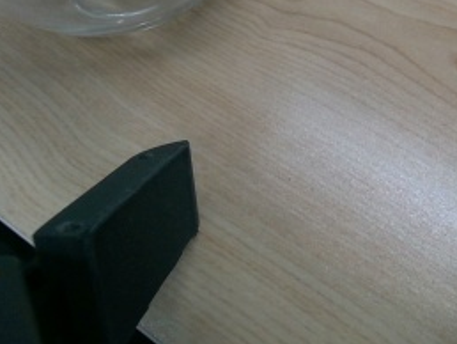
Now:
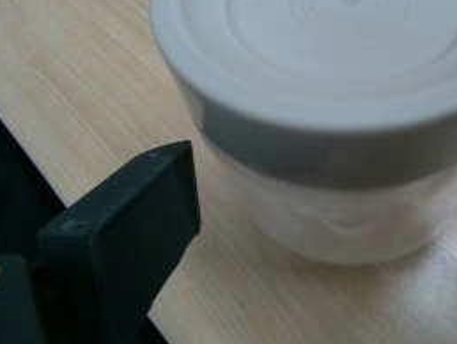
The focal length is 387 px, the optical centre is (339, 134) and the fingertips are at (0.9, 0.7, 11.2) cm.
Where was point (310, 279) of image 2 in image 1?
[88, 74]
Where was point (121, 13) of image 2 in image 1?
out of view
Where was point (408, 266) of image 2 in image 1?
[197, 49]
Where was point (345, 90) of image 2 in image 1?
out of view
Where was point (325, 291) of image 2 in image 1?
[104, 83]
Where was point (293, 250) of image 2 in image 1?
[76, 46]
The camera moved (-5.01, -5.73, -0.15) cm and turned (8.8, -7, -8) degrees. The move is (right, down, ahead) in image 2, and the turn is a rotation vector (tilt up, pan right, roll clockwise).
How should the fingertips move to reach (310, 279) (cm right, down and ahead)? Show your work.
Match in image 1: (88, 74)
Lens distortion: small
Corrected for the turn = (88, 74) rotated by (-8.8, 7, 8) degrees = (160, 107)
Disparity in y = 107 - 279 = -172 px
Pixels from centre = 107 - 134 = -27 px
Depth = (focal length * move down - pixels from centre * move ahead) / disparity = (387 * (-5.73) - (-27) * (-0.15)) / (-172) = (-2217.51 - 4.05) / (-172) = -2221.56 / (-172) = 12.9 cm
Right of the camera = (x - centre x) * depth / focal length = (310 - 339) * 12.9 / 387 = -1.0 cm
Down from the camera = (y - centre y) * depth / focal length = (279 - 134) * 12.9 / 387 = 4.8 cm
Offset = (right, down, depth) - fingertips = (-1.0, 4.8, 12.9) - (0.9, 0.7, 11.2) = (-1.9, 4.1, 1.7) cm
Between the fingers? no
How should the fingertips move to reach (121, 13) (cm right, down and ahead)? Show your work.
Match in image 1: out of view, so can't triangulate
Estimated depth: about 20.8 cm
Right of the camera: about -11.9 cm
Down from the camera: about -6.6 cm
Offset = (right, down, depth) - fingertips = (-11.9, -6.6, 20.8) - (0.9, 0.7, 11.2) = (-12.8, -7.3, 9.6) cm
Between the fingers? no
